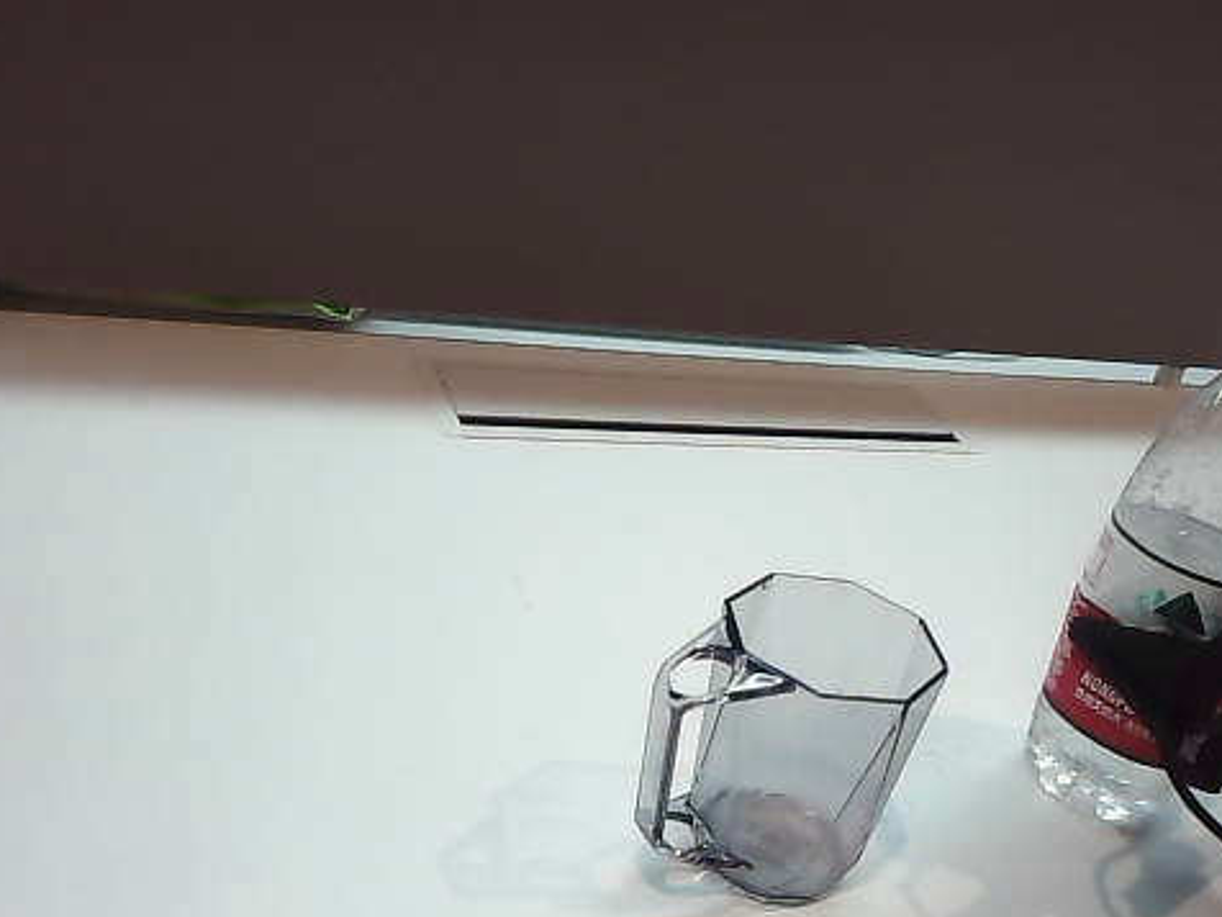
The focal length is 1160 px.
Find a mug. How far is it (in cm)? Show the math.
Pixel: (845, 666)
Edge pixels: (711, 866), (846, 581)
Size in the image = √((846 - 711)² + (866 - 581)²) = 315 px
Actual size ≈ 11.9 cm
Distance from the camera = focal length × actual size / size in the image = 1160 × 11.9 / 315 = 43.8 cm
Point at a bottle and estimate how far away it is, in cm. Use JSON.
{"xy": [1200, 540], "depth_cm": 45.7}
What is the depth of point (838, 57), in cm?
79.9
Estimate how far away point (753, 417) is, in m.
0.840
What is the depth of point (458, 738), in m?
0.483
